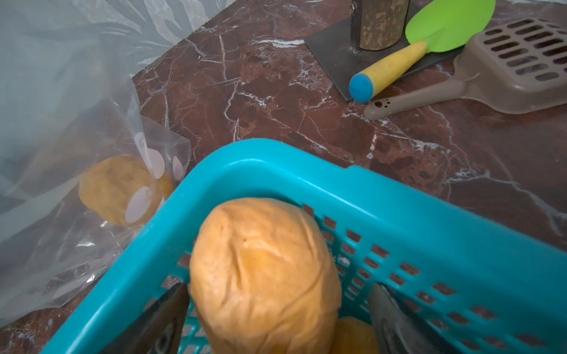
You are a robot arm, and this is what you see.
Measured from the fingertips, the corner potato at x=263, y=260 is 3 cm away.
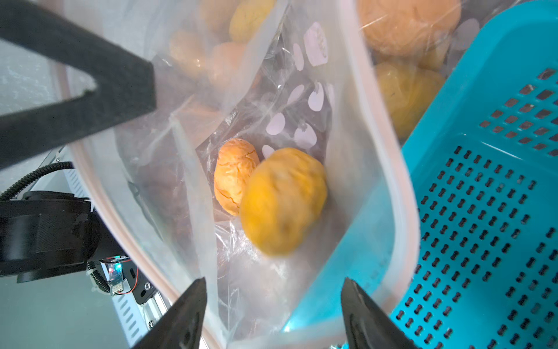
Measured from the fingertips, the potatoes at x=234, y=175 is 14 cm away.
